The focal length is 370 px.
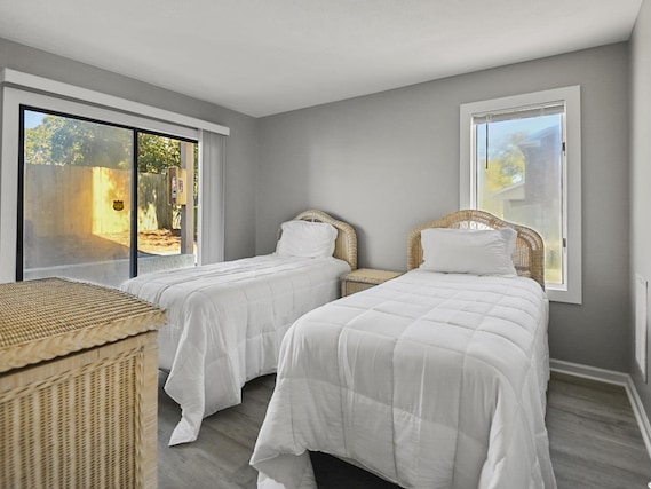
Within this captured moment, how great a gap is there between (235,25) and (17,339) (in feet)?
8.40

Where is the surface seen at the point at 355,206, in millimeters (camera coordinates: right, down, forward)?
(316, -408, 4031)

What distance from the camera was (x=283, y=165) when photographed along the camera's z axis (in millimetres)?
4572

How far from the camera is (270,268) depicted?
10.5 ft

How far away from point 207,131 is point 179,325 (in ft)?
8.18

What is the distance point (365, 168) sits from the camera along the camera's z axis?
12.9 feet

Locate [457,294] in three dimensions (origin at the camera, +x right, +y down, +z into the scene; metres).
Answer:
(0.78, 0.30, 2.23)

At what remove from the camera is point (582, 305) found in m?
2.93

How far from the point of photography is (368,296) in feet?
7.04

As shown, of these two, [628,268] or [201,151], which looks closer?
[628,268]

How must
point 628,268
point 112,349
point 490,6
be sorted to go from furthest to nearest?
point 628,268, point 490,6, point 112,349

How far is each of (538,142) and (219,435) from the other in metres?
3.19

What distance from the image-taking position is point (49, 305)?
65cm

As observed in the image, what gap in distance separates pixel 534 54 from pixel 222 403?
3.41 m

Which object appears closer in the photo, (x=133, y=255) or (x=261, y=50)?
(x=261, y=50)

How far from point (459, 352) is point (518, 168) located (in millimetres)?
2381

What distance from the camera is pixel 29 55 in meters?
2.67

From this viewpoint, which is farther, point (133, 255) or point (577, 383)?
point (133, 255)

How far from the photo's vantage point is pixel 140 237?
3.54m

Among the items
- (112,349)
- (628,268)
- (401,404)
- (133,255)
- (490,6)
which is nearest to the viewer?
(112,349)

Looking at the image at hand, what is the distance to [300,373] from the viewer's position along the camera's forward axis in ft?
5.28

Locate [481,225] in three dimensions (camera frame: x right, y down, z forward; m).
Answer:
(1.35, -0.17, 3.29)

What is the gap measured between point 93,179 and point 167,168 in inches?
31.2
